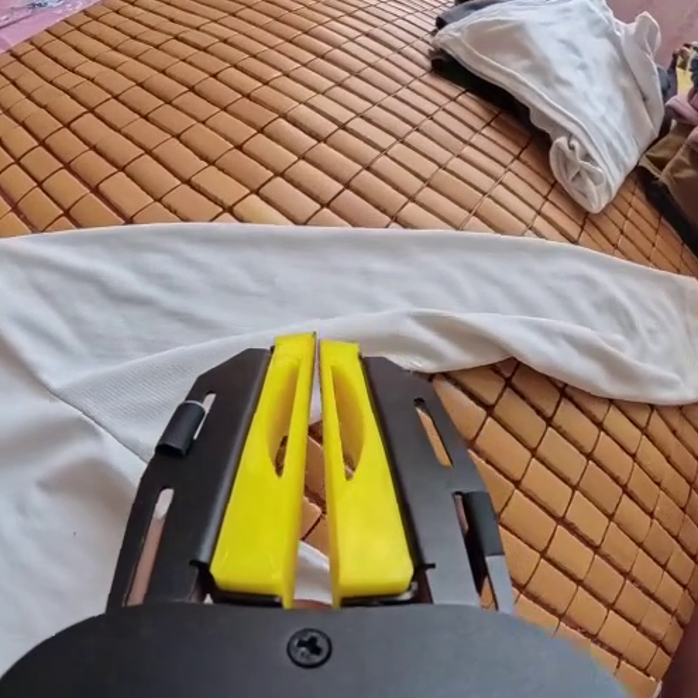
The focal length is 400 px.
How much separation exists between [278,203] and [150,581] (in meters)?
0.208

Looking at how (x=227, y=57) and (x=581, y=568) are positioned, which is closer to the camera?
(x=581, y=568)

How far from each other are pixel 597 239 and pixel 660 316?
8.3 centimetres

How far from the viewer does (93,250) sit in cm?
18.8

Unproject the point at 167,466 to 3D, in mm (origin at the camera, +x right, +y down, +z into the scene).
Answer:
(-38, 25, 76)

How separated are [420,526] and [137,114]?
30.0cm

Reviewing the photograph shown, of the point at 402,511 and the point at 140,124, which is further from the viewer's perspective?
the point at 140,124

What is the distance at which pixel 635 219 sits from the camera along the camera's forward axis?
297mm

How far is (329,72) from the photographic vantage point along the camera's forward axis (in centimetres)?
27.4

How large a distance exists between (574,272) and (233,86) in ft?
0.930

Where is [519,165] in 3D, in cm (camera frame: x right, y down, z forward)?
(13.7, -14.3, 27.9)

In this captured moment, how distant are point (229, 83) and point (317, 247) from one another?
0.162 m

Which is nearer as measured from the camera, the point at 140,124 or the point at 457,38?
the point at 140,124

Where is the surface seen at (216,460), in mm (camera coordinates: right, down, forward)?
(-27, 23, 78)

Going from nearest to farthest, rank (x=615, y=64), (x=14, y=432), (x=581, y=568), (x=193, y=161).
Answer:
1. (x=14, y=432)
2. (x=581, y=568)
3. (x=193, y=161)
4. (x=615, y=64)

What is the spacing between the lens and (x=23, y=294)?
0.561ft

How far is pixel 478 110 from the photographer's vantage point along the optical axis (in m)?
0.296

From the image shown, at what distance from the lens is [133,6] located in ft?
0.893

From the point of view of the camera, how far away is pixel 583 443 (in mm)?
212

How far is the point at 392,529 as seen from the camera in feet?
0.229

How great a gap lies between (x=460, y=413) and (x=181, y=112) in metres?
0.268

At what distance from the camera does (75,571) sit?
0.461ft

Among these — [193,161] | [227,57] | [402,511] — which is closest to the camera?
[402,511]
